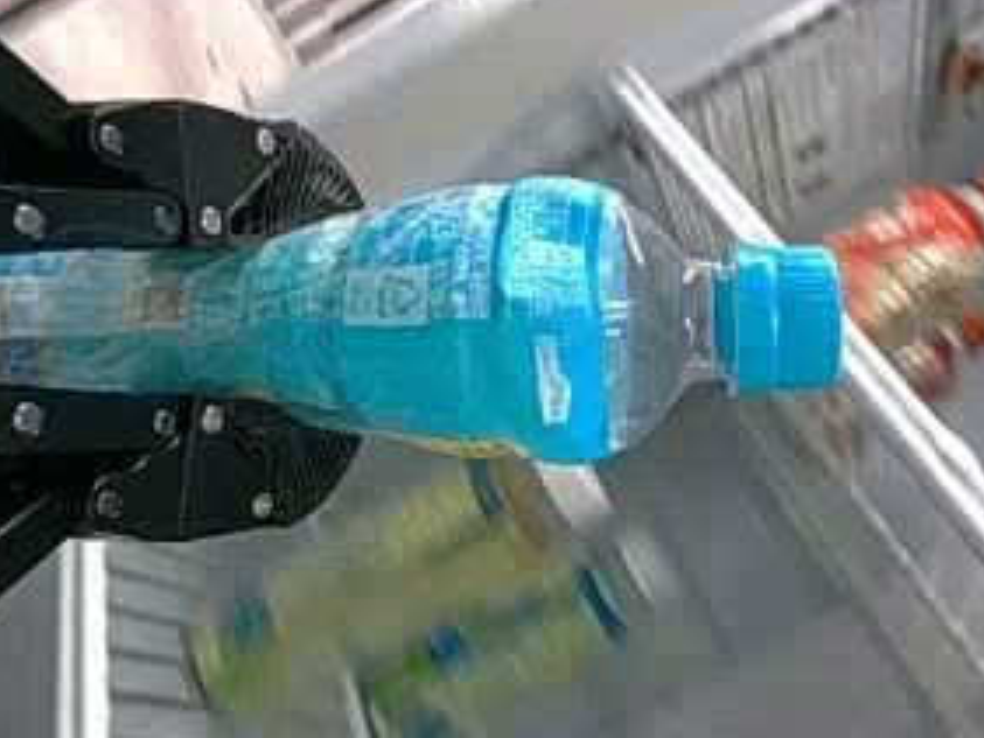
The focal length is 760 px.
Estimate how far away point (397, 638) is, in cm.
30.7
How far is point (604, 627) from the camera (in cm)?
39.6
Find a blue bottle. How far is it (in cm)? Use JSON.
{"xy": [488, 320], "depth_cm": 10.5}
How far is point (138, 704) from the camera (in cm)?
27.8
